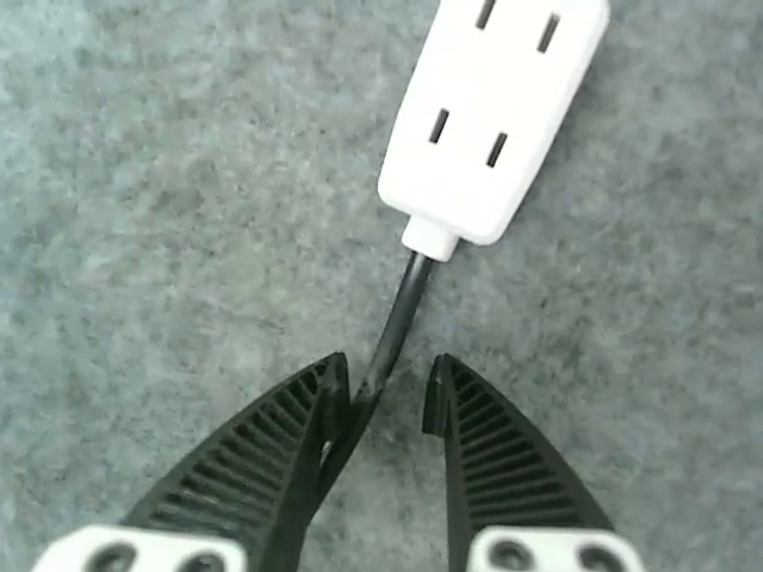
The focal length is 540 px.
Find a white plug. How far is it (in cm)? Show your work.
Location: (502, 66)
Edges: (410, 81), (551, 143)
Size in the image = sqrt((551 - 410)^2 + (143 - 81)^2) = 154 px
Physical size: about 3.0 cm
Distance = focal length * physical size / size in the image = 540 * 3.0 / 154 = 10.5 cm
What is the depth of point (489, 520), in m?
0.08
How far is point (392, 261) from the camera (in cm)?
12.8
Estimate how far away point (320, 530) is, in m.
0.13
